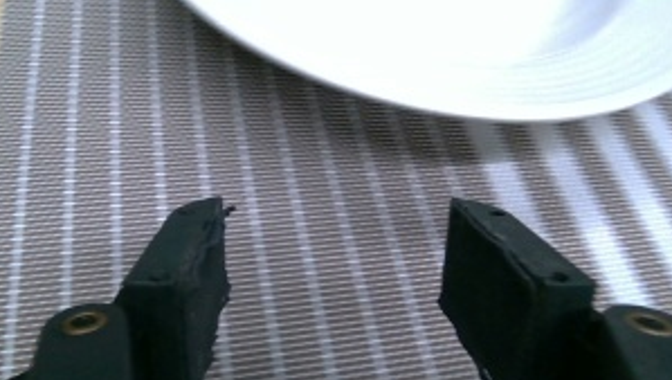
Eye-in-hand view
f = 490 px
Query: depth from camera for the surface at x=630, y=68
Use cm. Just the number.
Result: 15.3
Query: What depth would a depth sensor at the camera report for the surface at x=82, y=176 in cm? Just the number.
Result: 13.7
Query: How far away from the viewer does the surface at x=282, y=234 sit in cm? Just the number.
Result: 13.8
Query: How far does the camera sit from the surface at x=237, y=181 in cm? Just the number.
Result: 14.5
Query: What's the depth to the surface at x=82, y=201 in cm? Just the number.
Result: 13.3
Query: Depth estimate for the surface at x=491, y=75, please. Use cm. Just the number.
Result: 15.1
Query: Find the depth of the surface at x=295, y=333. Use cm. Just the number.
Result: 12.4
